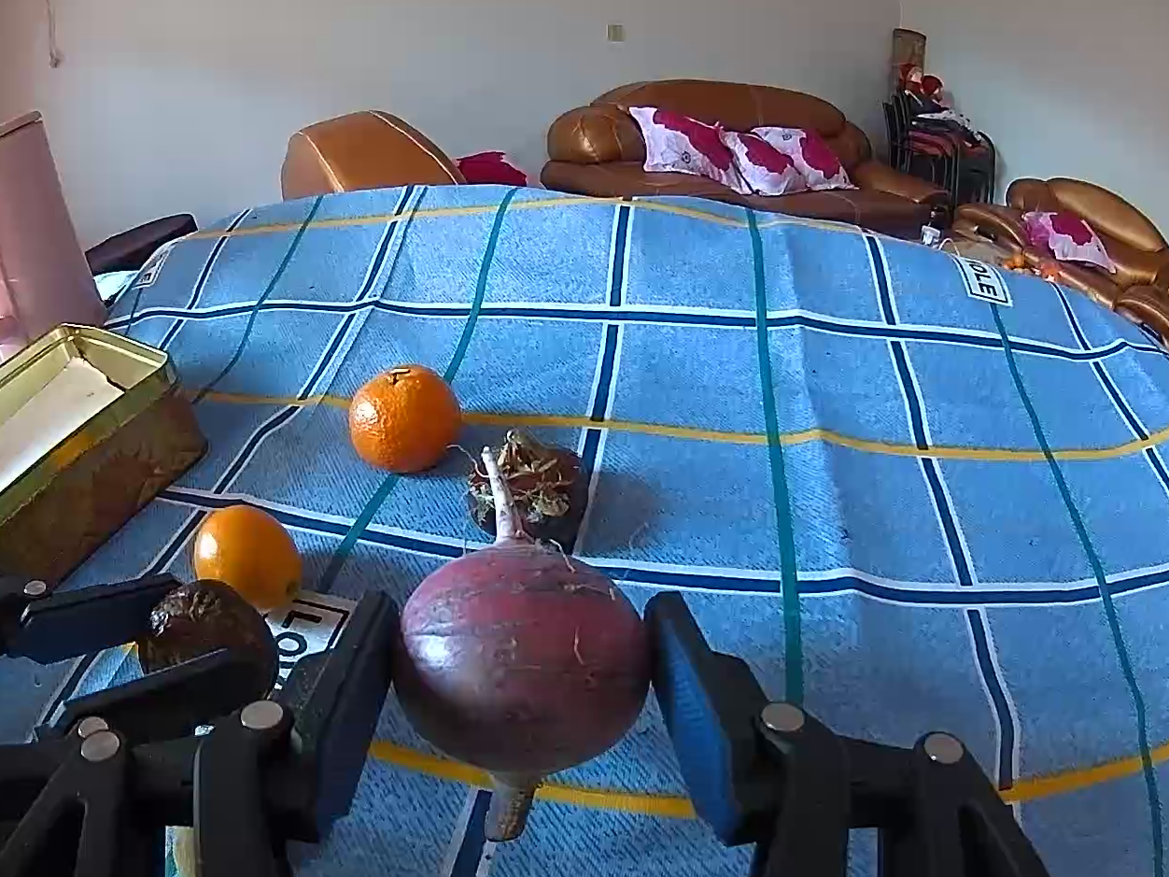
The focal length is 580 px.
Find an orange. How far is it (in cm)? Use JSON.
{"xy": [404, 413], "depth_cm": 22.1}
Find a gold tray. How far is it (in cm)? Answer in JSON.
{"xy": [82, 488], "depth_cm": 19.8}
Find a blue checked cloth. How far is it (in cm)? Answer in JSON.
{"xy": [933, 505], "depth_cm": 19.0}
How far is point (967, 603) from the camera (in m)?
0.15
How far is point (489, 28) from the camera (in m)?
2.02
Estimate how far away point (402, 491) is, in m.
0.23
